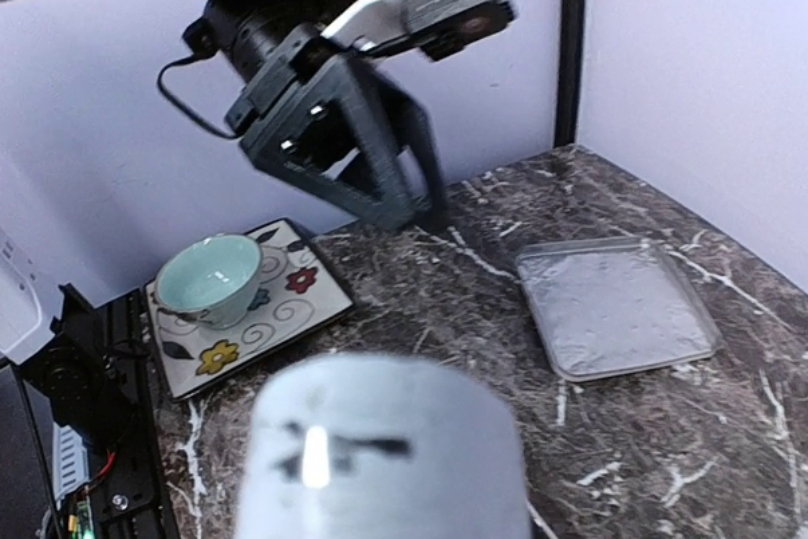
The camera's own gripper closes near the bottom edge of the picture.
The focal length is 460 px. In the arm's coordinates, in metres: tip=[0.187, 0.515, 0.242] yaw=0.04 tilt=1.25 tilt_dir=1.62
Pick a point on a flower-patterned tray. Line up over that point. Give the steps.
Flower-patterned tray: pixel (299, 298)
Going straight down, the gripper lands: below the image
Offset right in the image ≈ -0.137 m
Offset up in the image ≈ 0.314 m
Image right, in the arm's axes = (cos(yaw), sin(yaw)) = (cos(0.04), sin(0.04)) = (0.999, 0.040)
Image up, in the arm's axes = (-sin(yaw), cos(yaw)) = (-0.040, 0.999)
Move = offset right × image right + offset up × image up = -0.137 × (0.999, 0.040) + 0.314 × (-0.040, 0.999) = (-0.149, 0.308) m
Goal = tip + move = (0.187, 0.515) + (-0.149, 0.308) = (0.038, 0.823) m
Distance to move = √((-0.149)² + 0.308²) = 0.342 m
Already lined up (within 0.02 m)? 0.342 ≥ 0.02, so no
